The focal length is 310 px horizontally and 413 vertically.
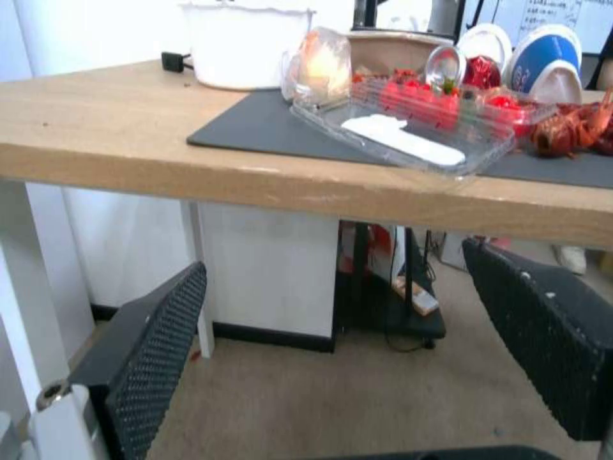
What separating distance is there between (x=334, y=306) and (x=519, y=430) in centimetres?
64.1

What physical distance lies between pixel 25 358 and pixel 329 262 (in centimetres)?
73.9

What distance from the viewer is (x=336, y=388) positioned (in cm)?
101.5

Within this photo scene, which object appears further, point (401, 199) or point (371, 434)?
point (371, 434)

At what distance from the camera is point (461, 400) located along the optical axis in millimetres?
1009

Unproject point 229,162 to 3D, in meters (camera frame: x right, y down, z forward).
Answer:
(-0.059, -0.041, 0.230)

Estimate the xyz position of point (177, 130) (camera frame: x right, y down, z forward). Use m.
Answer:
(-0.124, -0.075, 0.290)

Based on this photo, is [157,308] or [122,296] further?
[122,296]

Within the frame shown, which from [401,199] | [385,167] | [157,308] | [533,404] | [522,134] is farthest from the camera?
[533,404]

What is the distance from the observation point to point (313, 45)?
0.375m

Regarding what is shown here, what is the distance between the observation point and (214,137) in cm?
27.1

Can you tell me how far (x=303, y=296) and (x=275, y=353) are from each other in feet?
0.634

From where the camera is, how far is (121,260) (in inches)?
42.18

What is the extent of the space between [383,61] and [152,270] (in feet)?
3.085

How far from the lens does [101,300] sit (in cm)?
114.0

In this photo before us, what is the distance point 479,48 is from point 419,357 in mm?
870

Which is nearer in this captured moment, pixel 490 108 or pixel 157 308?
pixel 157 308

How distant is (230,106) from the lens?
386 mm

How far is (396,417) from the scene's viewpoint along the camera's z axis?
95.0cm

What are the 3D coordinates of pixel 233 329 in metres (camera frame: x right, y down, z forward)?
(-0.273, 0.251, 1.119)

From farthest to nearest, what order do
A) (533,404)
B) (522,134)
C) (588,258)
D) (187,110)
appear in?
(588,258) > (533,404) > (187,110) > (522,134)

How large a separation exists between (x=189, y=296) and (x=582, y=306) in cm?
10.8

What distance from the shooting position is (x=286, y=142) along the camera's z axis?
269mm
